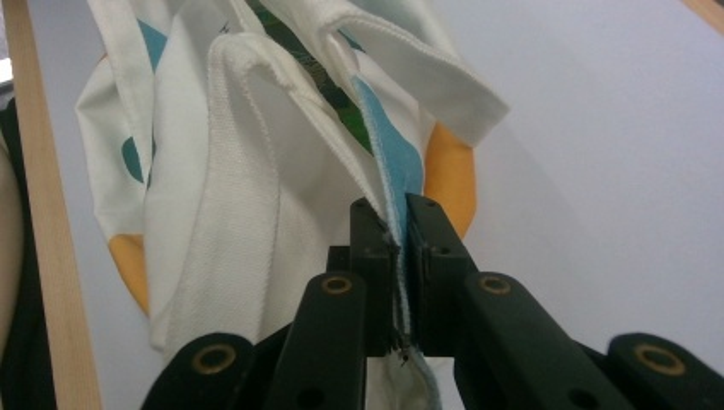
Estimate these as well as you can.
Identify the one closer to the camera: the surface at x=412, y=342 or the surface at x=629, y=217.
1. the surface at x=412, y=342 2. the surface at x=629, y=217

1. the surface at x=412, y=342

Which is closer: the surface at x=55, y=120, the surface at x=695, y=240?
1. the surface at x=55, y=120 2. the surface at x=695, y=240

2. the surface at x=695, y=240

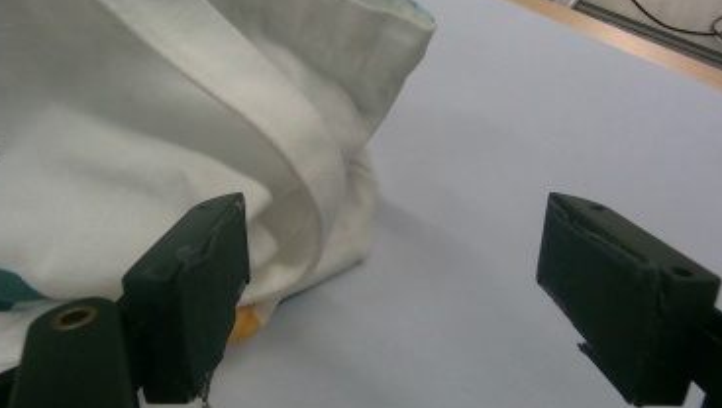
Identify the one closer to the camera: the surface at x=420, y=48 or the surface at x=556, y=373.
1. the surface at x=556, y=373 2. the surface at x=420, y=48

2. the surface at x=420, y=48

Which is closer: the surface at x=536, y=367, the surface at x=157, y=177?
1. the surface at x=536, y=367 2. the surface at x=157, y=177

2. the surface at x=157, y=177

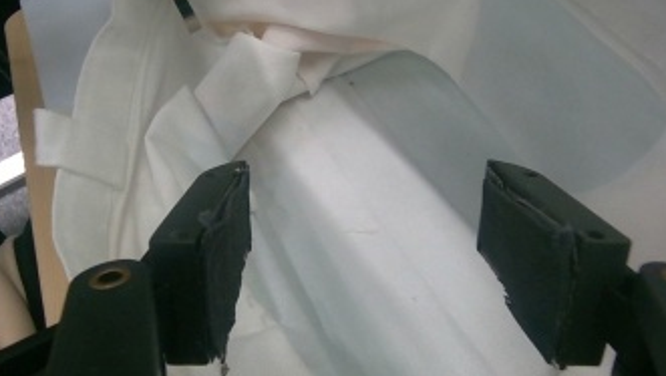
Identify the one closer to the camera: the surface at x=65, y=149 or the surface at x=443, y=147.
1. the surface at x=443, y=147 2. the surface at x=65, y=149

2. the surface at x=65, y=149

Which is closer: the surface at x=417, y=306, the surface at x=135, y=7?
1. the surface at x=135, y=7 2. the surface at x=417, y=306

2. the surface at x=417, y=306

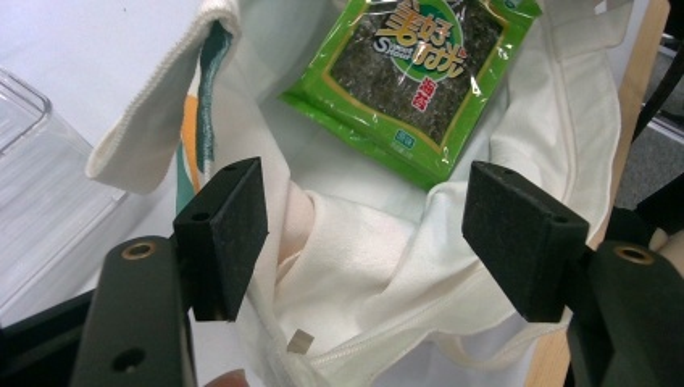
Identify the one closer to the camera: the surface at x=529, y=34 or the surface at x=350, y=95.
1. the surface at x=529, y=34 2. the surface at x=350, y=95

2. the surface at x=350, y=95

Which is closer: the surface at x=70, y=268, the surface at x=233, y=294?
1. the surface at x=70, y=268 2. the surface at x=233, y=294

2. the surface at x=233, y=294

